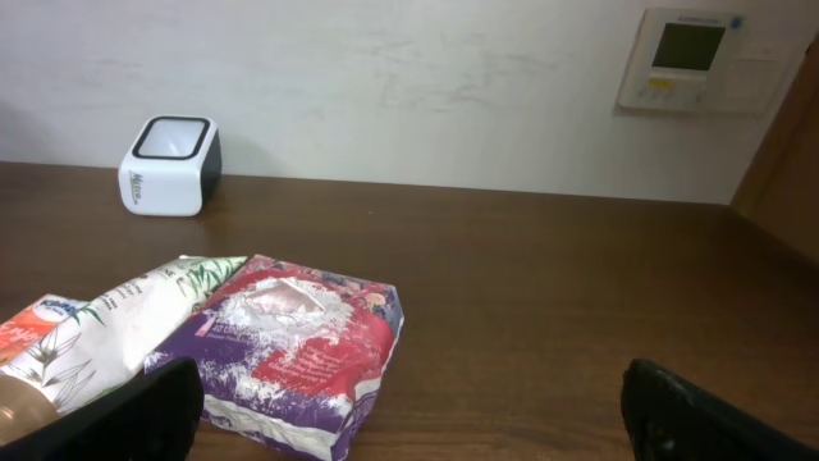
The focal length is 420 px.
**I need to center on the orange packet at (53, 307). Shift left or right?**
Hmm, left.

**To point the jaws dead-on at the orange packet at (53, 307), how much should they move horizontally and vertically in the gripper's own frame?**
Shift 0.267 metres to the left and 0.112 metres down.

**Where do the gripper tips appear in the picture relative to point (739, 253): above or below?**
The gripper tips appear below point (739, 253) in the picture.

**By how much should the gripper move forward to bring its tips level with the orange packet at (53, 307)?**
The orange packet at (53, 307) is 0.183 metres ahead.

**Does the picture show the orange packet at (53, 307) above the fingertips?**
Yes.

